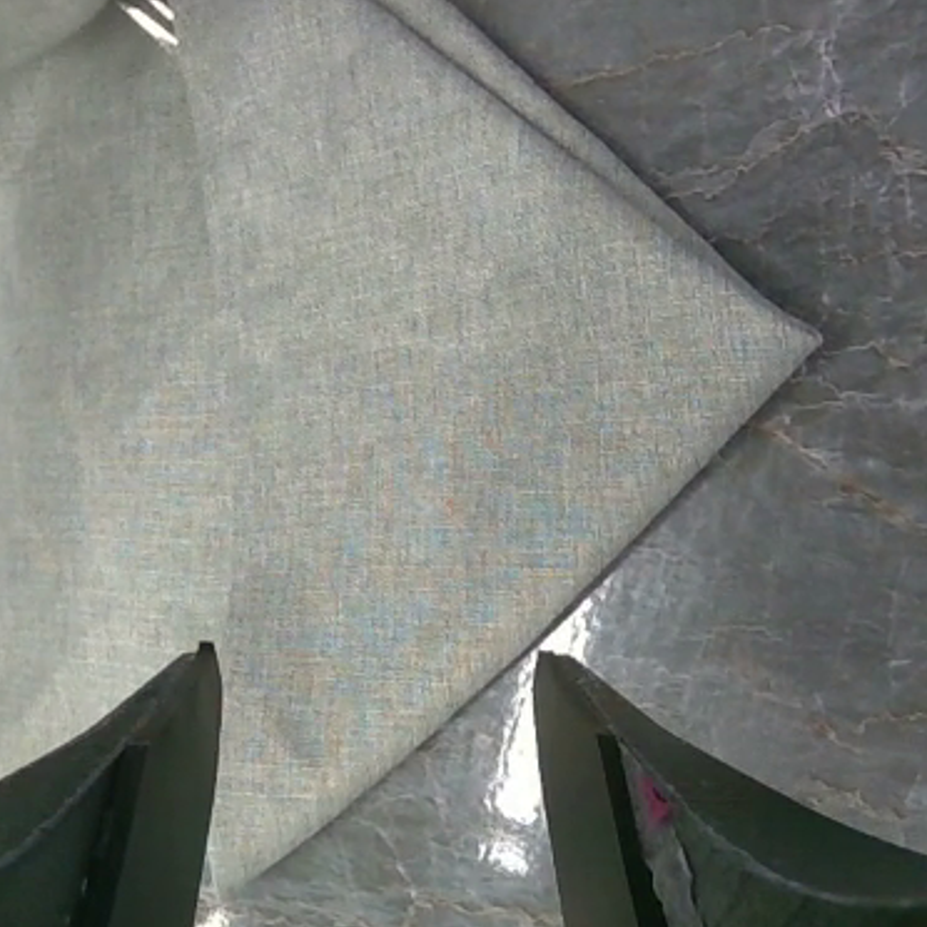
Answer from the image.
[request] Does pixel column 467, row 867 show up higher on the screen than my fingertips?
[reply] Nope.
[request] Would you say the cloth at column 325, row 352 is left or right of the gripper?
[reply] left
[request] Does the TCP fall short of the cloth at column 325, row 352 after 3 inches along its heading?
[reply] Yep.
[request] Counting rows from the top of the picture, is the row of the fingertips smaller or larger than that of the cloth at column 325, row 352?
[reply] Larger.
